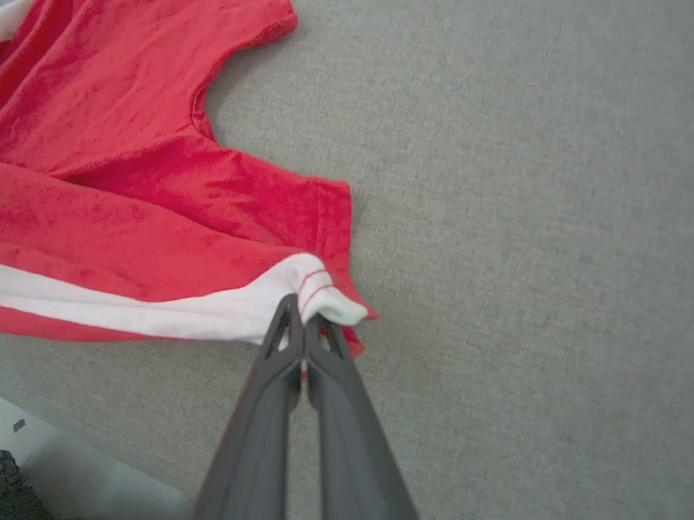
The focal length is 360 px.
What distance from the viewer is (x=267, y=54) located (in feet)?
0.785

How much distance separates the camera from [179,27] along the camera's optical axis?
0.234 metres

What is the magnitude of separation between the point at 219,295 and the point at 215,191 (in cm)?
6.6

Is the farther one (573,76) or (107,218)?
(573,76)

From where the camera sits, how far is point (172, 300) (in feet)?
0.534

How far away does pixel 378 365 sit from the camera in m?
0.180

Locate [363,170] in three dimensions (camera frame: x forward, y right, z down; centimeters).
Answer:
(20.9, 0.9, -5.1)

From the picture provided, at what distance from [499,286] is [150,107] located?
22.9 cm

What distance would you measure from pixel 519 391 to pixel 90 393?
231 mm

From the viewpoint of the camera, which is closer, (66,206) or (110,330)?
(110,330)

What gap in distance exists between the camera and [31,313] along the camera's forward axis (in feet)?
0.507

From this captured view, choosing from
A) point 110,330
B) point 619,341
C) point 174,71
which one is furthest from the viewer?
point 174,71

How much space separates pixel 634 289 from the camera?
0.618ft

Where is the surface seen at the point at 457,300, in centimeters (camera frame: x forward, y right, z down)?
(18.7, 5.6, 2.1)

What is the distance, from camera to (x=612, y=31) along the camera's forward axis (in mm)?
257

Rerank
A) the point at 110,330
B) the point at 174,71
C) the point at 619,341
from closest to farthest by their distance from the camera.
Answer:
the point at 110,330
the point at 619,341
the point at 174,71

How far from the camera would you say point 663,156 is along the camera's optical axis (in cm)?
21.7

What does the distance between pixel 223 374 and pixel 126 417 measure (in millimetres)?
64

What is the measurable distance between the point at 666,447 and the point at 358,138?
21.7cm

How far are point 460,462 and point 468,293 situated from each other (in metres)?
0.082

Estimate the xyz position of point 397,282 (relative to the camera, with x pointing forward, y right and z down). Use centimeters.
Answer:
(19.0, 2.6, 1.2)

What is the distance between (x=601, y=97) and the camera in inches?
9.10
